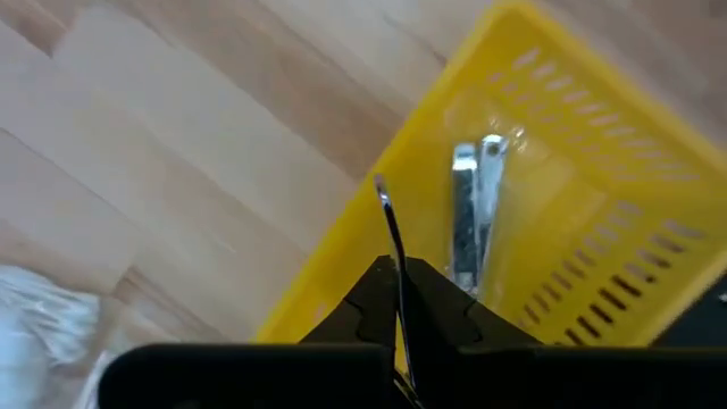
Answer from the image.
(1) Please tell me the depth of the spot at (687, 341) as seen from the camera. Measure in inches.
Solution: Approx. 6.8 inches.
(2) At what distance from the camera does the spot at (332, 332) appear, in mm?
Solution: Approx. 62 millimetres.
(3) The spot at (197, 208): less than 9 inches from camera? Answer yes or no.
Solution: Yes.
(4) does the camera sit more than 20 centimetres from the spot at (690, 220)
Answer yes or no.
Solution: No.
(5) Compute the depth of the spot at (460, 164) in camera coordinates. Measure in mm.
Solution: Approx. 167 millimetres.
